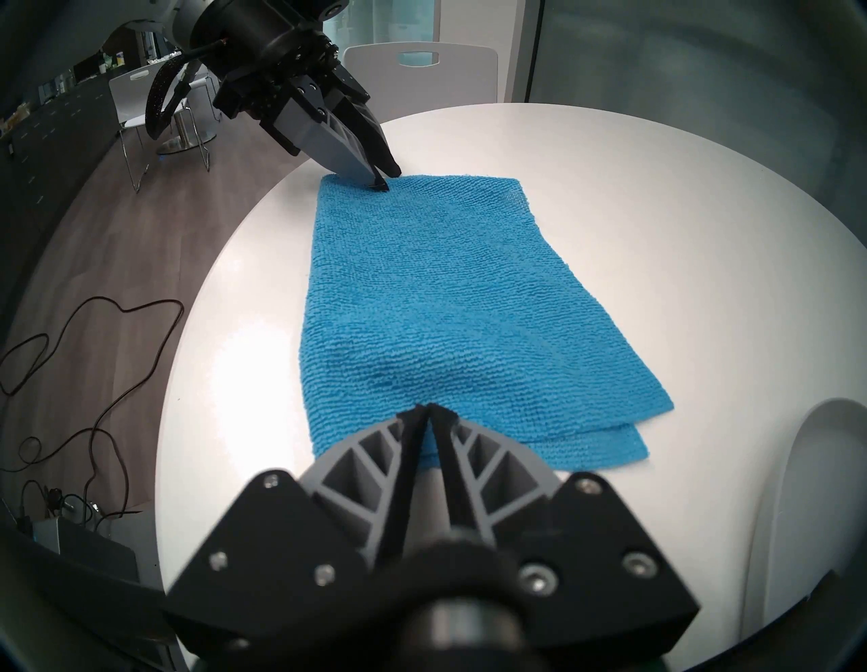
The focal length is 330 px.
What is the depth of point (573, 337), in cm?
15.4
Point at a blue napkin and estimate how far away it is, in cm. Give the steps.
Location: (441, 297)
Endpoints: (305, 311), (617, 328)
Apparent span = sqrt((617 - 305)^2 + (328 - 311)^2) = 312 px
Physical span: about 15.2 cm
Depth = focal length * physical span / apparent span = 330 * 15.2 / 312 = 16.1 cm
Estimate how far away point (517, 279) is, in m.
0.181
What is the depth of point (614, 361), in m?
0.144
